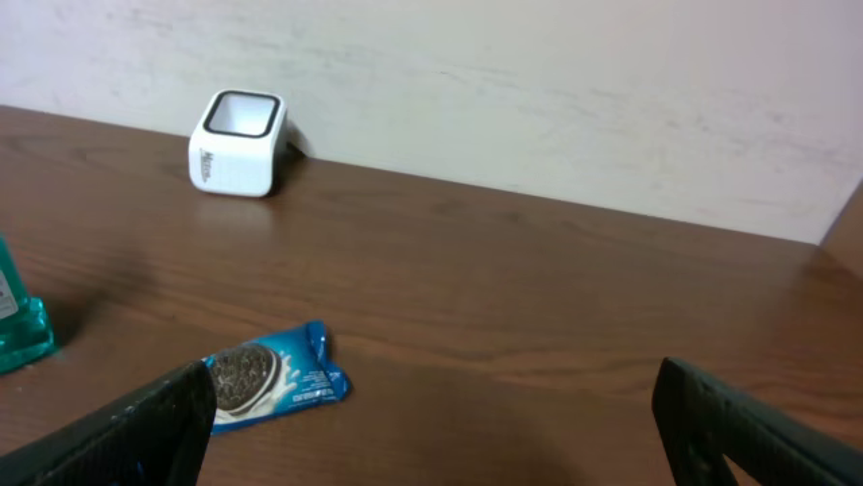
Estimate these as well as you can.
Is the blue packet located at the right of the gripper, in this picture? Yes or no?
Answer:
no
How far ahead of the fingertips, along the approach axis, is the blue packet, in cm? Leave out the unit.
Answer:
12.7
